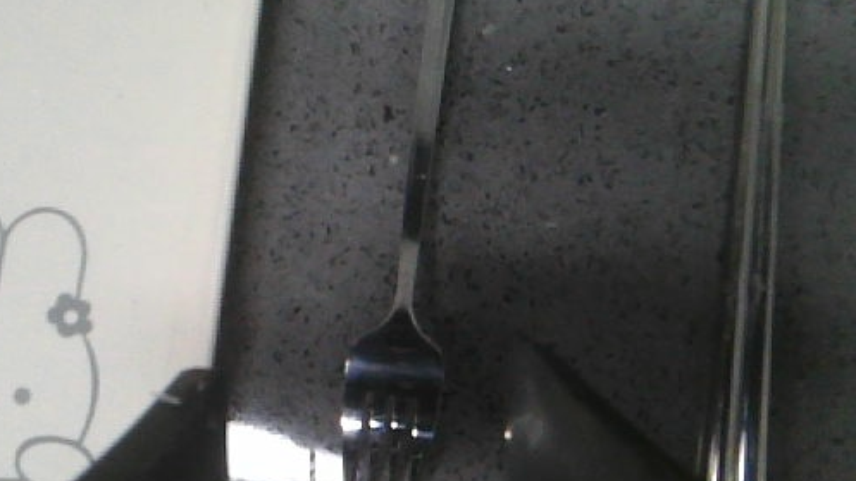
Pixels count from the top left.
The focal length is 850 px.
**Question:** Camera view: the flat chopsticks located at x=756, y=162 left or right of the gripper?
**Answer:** right

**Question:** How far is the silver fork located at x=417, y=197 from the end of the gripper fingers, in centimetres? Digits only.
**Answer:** 11.3

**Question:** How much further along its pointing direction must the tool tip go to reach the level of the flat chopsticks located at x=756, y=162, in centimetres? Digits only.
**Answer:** 11.4

